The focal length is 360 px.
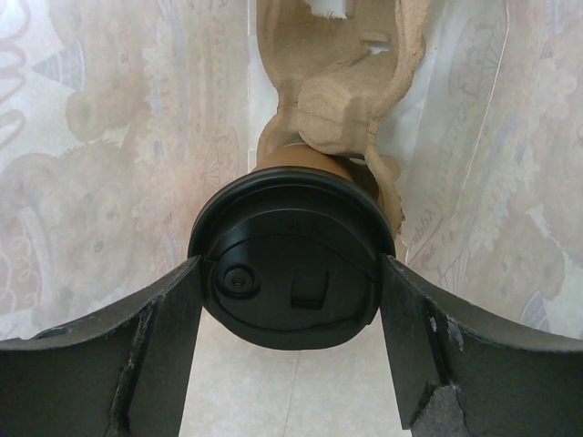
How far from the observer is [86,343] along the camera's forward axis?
0.07 metres

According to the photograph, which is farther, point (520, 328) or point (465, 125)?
point (465, 125)

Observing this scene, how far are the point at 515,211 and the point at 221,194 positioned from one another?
0.577 ft

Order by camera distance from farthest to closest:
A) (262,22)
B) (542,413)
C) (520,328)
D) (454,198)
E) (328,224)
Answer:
(454,198), (262,22), (328,224), (520,328), (542,413)

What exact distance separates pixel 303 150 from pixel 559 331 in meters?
0.21

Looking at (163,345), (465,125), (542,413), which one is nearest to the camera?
(542,413)

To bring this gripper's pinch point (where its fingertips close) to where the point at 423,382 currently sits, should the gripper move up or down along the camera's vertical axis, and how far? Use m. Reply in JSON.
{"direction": "down", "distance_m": 0.027}

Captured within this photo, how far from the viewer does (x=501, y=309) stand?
0.24 metres

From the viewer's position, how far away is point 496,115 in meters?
0.19

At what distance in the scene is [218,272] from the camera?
0.14 meters

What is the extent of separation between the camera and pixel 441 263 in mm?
245

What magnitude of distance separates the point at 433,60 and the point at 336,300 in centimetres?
14.3

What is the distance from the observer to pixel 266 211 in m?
0.13

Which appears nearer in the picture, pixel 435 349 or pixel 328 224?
pixel 435 349

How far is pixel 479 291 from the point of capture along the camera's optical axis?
0.24m

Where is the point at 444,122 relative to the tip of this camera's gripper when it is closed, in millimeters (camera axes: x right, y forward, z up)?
(87, 57, 75)

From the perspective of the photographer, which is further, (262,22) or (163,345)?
(262,22)

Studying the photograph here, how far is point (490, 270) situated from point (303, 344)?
154 millimetres

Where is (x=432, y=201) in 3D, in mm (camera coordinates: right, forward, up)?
(87, 229, 12)

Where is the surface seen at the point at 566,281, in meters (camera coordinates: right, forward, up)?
(0.167, 0.218, -0.038)

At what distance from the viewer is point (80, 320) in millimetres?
84

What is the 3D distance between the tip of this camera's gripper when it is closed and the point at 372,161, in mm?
60

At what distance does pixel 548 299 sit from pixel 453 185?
0.321ft

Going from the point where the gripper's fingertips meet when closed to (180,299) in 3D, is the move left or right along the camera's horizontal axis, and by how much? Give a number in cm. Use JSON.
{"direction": "left", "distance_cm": 3.5}

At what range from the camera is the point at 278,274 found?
136 mm

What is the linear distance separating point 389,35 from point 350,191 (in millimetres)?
101

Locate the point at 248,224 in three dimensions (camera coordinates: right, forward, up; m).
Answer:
(-0.018, 0.131, -0.002)
